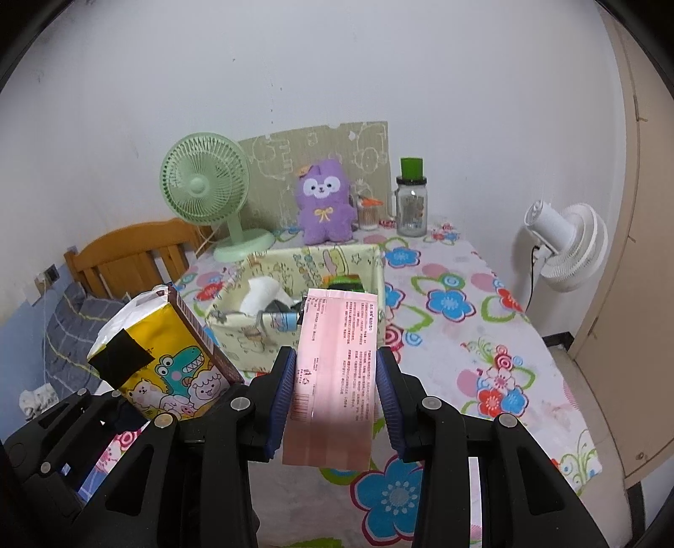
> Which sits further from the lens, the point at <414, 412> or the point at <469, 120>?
The point at <469, 120>
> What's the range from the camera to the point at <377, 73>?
0.489 m
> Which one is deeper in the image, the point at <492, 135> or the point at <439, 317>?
The point at <492, 135>
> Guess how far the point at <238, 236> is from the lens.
0.632 m
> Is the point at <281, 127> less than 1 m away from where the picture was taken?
Yes
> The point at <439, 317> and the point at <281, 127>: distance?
0.600 m
